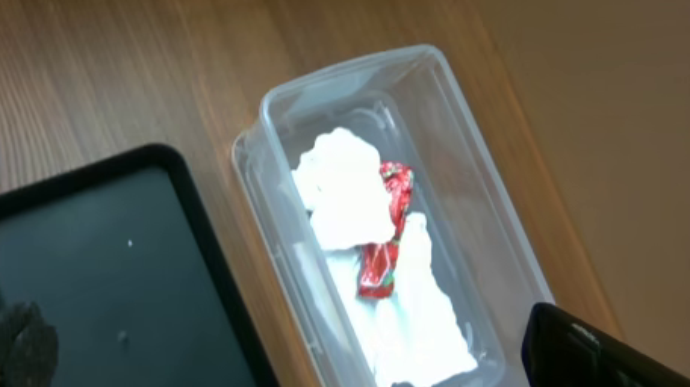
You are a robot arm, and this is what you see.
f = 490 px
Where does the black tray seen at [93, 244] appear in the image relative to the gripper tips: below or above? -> above
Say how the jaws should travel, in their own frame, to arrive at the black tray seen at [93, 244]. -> 6.3 inches left; 6.6 inches down; 10.0 inches forward
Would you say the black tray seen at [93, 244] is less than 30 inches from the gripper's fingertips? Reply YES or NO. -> YES
